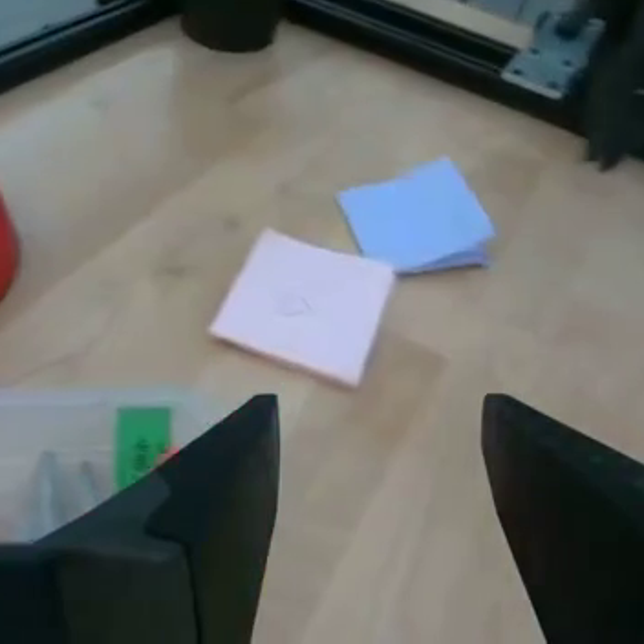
Input: sideways move needed to align with the green eraser @ (x=145, y=423) in cm?
Output: left 8.0
Input: Distance from the jaw tips to the green eraser @ (x=145, y=423) along the approach axis in cm?
Output: 9.9
Input: In the gripper's camera frame: up or down to point at the green eraser @ (x=145, y=423)?
Output: down
